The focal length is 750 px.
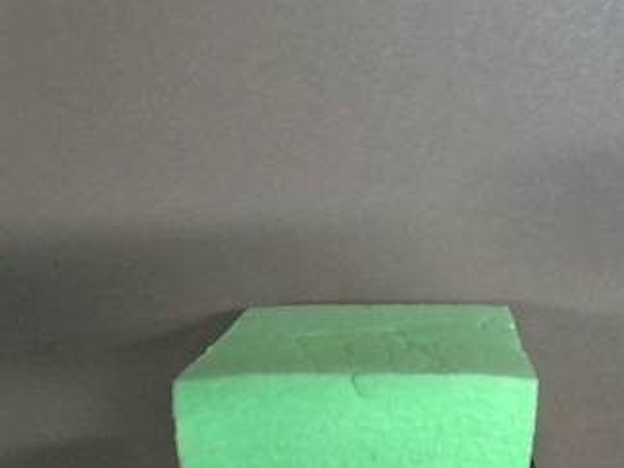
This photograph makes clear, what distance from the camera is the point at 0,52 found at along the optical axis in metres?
0.19

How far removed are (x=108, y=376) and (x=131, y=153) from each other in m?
0.06

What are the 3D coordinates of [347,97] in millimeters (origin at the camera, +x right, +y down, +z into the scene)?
(9, -33, 180)

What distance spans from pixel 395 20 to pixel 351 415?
99mm

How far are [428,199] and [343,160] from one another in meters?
0.02

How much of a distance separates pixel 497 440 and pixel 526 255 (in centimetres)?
7.2

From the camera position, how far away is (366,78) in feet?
0.59

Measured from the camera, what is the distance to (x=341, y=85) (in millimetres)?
180

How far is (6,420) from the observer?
20.5cm

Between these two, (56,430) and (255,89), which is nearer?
(255,89)

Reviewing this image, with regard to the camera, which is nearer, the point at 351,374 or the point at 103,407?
the point at 351,374

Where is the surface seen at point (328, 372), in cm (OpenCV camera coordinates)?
(0.3, 2.1, 11.9)

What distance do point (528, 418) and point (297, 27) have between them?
10.8 cm

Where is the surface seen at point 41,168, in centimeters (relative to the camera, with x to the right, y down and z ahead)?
(-6.6, -1.7, 19.3)

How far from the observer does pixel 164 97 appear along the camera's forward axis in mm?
187

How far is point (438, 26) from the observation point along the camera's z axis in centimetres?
17.5

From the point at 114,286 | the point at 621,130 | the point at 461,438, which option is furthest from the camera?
the point at 114,286

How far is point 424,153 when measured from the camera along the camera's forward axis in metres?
0.18

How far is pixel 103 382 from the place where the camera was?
0.655ft

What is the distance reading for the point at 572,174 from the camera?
17.5 cm

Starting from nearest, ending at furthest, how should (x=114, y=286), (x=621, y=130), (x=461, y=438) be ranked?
1. (x=461, y=438)
2. (x=621, y=130)
3. (x=114, y=286)

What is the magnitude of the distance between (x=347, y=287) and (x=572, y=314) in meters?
0.06

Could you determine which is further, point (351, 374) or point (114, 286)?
point (114, 286)
